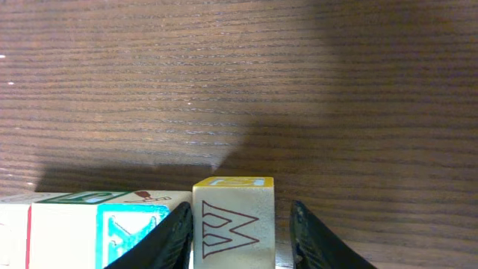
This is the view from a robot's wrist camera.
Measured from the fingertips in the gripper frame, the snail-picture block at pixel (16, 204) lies 8.9cm left, 0.5cm up and 0.4cm forward.
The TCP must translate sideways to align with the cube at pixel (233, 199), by 0.1cm left.
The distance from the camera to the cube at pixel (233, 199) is 8.5cm.
